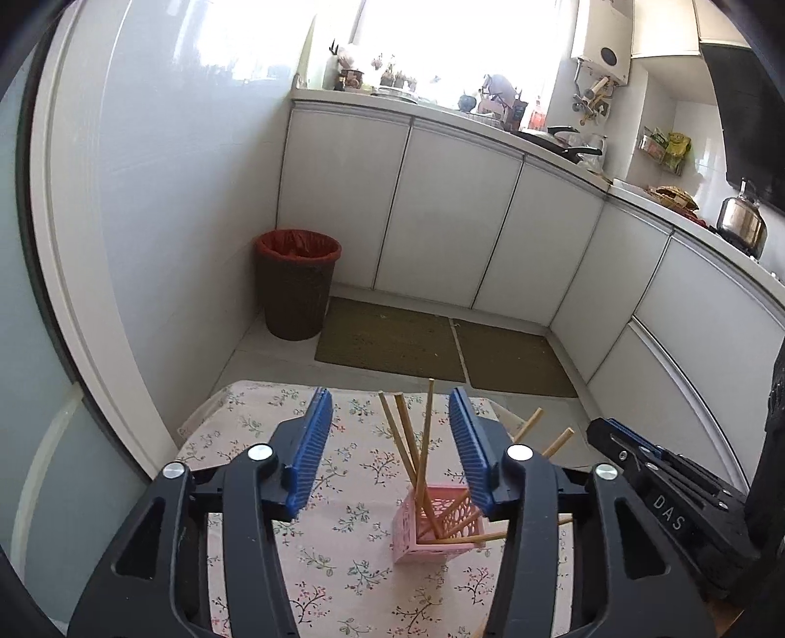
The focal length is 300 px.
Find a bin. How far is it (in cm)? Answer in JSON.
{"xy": [297, 282], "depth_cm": 82.1}
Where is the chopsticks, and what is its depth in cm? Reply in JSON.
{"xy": [426, 442], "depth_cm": 25.7}
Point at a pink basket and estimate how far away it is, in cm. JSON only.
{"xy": [432, 530], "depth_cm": 27.7}
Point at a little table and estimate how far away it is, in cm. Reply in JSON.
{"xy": [236, 432], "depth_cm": 37.1}
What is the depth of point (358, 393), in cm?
48.3
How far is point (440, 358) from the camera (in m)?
1.044
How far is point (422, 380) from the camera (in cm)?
93.2
